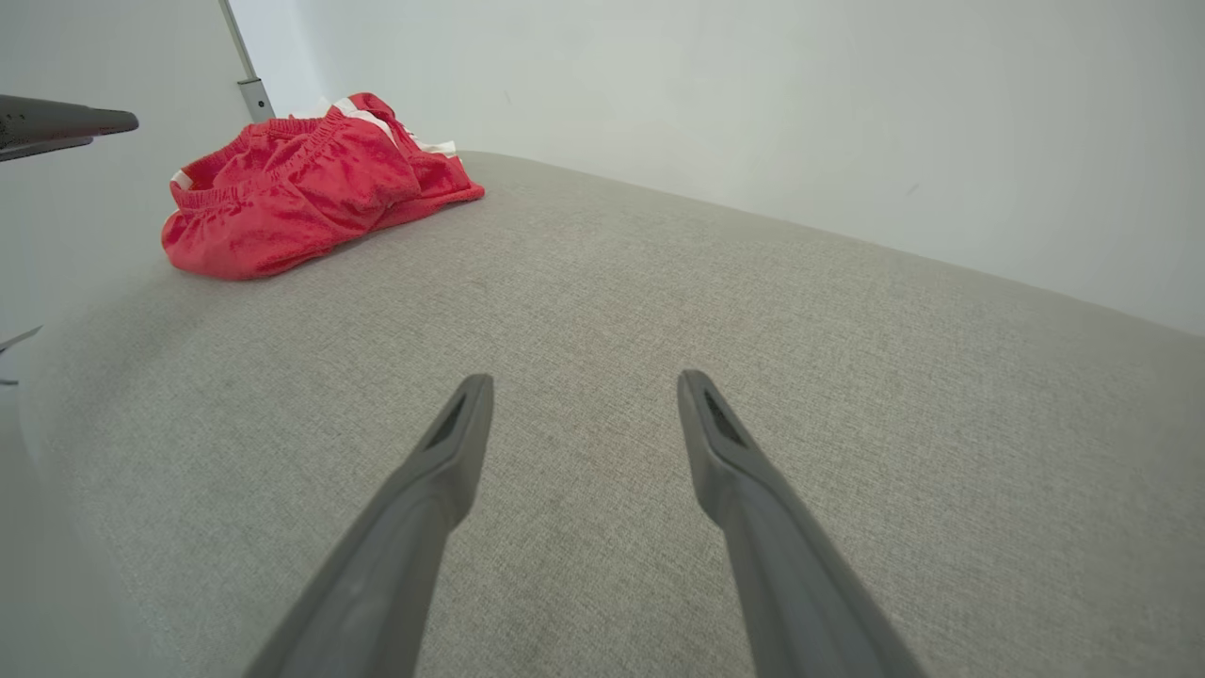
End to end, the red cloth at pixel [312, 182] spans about 21.6 centimeters.
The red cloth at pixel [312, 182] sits 33.1 centimeters from the camera.
